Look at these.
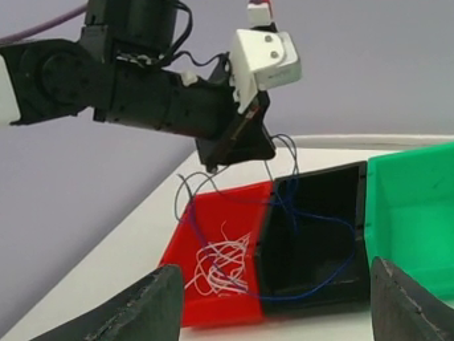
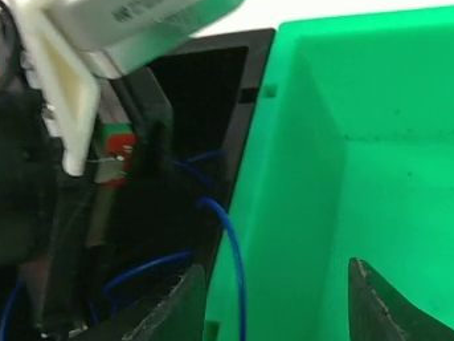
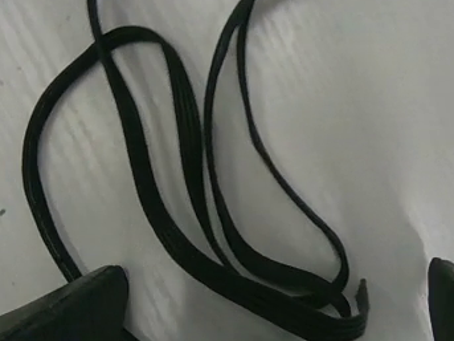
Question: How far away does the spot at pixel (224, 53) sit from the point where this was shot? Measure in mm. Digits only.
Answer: 155

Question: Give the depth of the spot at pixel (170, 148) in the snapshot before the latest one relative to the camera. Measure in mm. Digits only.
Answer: 173

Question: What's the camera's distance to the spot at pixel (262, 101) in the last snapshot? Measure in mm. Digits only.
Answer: 156

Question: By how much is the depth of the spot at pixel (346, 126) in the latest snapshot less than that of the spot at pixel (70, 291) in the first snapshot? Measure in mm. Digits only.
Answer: 626

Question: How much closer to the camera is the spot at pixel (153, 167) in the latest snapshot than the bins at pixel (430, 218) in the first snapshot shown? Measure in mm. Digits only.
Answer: 430

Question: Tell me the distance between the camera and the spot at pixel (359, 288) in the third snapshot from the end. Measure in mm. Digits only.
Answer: 499

